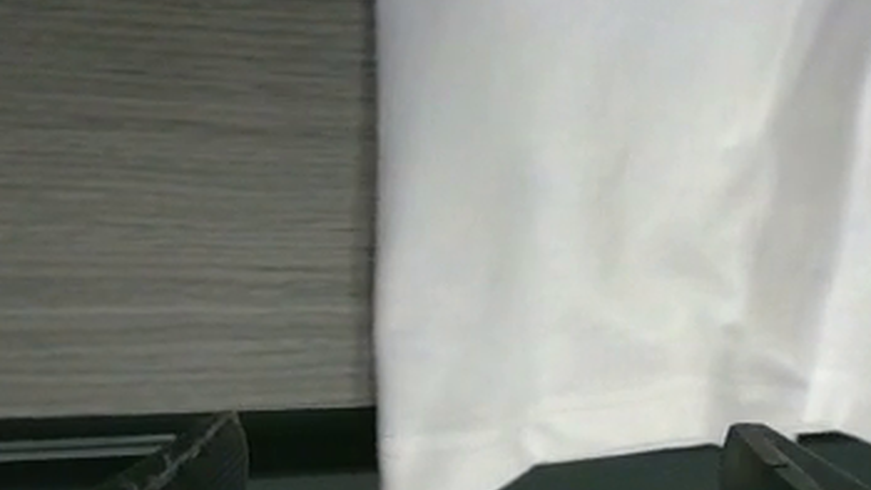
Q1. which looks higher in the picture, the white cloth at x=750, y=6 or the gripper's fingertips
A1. the white cloth at x=750, y=6

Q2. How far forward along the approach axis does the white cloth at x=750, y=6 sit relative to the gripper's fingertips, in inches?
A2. 5.0

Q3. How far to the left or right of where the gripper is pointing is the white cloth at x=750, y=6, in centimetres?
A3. right by 6.1

